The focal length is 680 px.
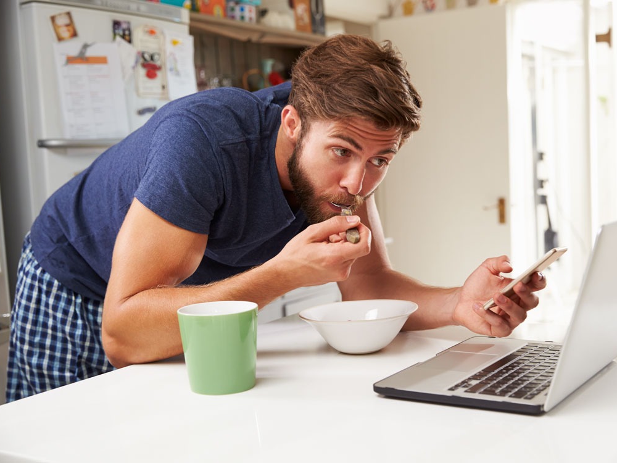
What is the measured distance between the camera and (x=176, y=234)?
3.48ft

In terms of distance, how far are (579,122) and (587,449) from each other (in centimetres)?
494

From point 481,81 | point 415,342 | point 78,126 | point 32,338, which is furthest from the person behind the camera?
point 481,81

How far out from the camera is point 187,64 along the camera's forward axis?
2564 millimetres

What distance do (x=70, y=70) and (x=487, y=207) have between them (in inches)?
97.4

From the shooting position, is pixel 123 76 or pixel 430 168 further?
pixel 430 168

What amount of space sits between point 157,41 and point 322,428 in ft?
6.59

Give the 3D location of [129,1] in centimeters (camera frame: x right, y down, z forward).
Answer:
(-61, -79, 232)

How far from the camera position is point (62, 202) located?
1.42 meters

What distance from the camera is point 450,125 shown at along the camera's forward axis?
3.96m

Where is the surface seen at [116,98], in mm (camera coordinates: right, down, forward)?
(-647, -448, 2284)

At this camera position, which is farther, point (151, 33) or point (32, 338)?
point (151, 33)

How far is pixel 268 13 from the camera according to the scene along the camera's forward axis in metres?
3.35

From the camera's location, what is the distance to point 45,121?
213 cm

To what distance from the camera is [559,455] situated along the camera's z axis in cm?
61

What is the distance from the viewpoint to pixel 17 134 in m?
2.18

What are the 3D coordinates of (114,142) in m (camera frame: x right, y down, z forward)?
(-0.65, -0.30, 2.27)

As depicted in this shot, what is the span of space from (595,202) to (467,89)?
96cm

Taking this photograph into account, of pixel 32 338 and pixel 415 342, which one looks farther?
pixel 32 338

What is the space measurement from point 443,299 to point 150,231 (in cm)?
51

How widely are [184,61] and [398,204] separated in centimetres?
201

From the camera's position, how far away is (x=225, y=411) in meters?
0.78

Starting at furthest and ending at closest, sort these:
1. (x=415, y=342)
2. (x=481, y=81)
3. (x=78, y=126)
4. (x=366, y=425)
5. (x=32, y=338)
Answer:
(x=481, y=81)
(x=78, y=126)
(x=32, y=338)
(x=415, y=342)
(x=366, y=425)
